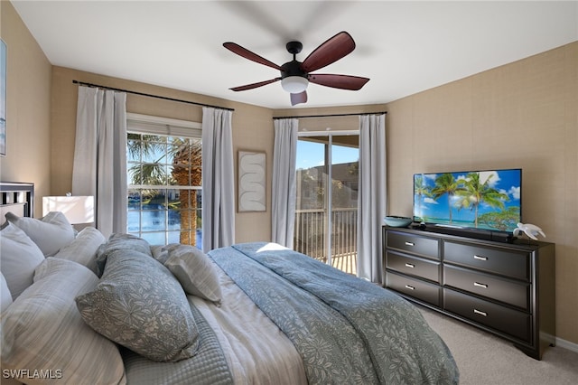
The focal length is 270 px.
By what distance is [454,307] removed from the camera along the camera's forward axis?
2.82 metres

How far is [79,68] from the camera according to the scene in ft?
9.80

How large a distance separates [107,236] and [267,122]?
8.79 ft

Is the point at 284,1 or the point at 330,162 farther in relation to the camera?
the point at 330,162

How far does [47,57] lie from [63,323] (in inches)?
122

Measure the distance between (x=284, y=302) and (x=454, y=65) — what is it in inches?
118

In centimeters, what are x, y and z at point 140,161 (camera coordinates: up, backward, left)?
(40, -350, 192)

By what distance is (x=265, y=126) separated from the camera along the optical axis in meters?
4.31

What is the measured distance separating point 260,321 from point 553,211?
2.93m

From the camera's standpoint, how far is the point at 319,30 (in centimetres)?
225

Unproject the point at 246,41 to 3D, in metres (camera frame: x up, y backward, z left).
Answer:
(1.36, -2.43, 0.39)

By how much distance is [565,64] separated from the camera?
2.46m

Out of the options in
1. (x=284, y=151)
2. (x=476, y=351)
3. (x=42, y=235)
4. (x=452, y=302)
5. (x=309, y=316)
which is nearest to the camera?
(x=309, y=316)

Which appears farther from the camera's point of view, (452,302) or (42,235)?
(452,302)

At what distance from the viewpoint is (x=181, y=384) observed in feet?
3.07

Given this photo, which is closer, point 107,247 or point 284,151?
point 107,247

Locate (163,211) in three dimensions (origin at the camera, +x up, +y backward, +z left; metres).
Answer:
(-0.26, -3.64, 1.68)

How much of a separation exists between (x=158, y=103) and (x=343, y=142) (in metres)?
2.75

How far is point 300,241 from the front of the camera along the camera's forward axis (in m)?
4.49

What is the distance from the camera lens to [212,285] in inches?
63.0

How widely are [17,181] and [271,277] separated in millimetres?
2061

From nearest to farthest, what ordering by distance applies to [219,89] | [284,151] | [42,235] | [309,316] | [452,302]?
[309,316], [42,235], [452,302], [219,89], [284,151]

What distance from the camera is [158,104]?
351 centimetres
